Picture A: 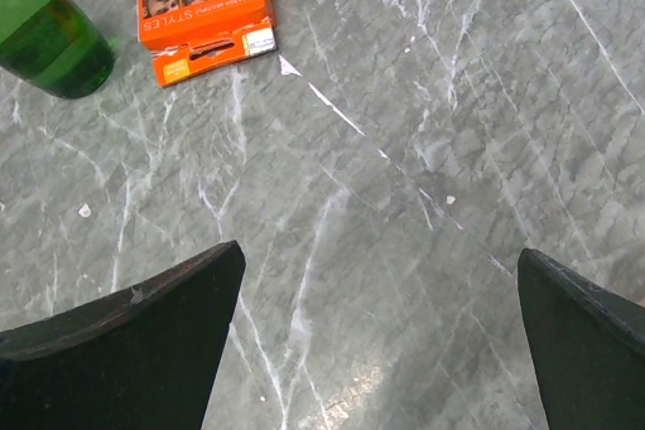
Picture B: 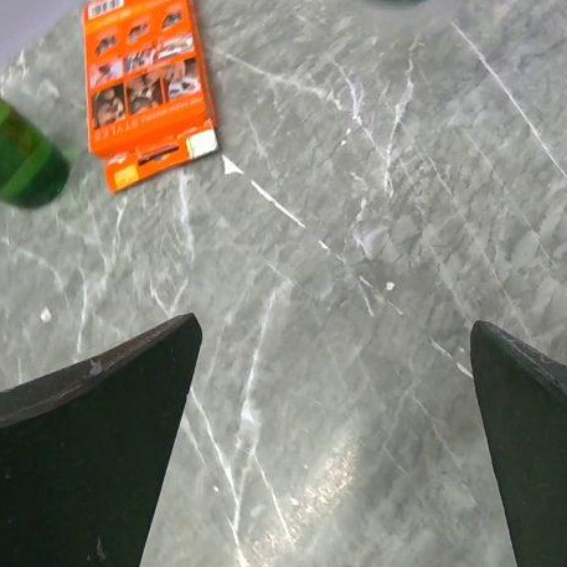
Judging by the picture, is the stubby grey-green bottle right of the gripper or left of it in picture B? left
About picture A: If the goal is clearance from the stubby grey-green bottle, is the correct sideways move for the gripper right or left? right
